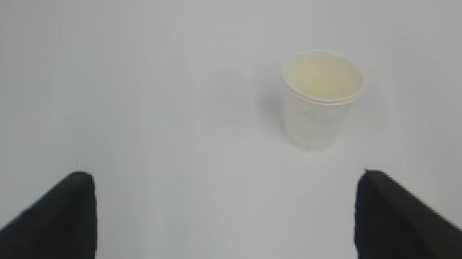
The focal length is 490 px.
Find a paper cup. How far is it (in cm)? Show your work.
Pixel: (324, 82)
Edges: (287, 136), (338, 55)
Span in pixels = √((338 − 287)² + (136 − 55)²) = 96 px
True span ≈ 9.8 cm
Distance from the camera = focal length × true span / span in pixels = 490 × 9.8 / 96 = 50.0 cm
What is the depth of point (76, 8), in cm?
64.9
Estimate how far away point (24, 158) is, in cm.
48.4
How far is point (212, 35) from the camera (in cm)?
62.2
